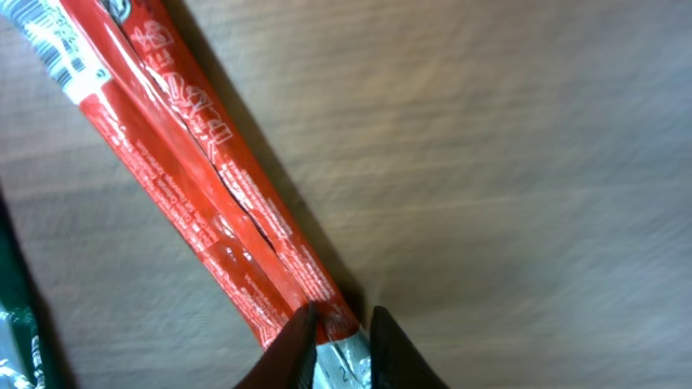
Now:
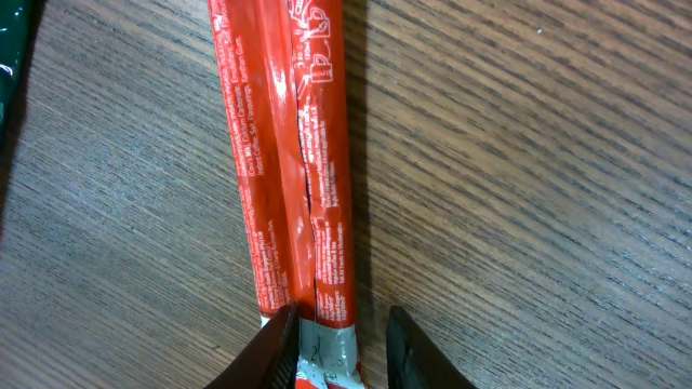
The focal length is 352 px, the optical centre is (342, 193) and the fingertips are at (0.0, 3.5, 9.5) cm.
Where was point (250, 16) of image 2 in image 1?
[137, 121]
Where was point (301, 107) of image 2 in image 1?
[219, 168]
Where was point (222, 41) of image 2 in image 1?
[126, 151]
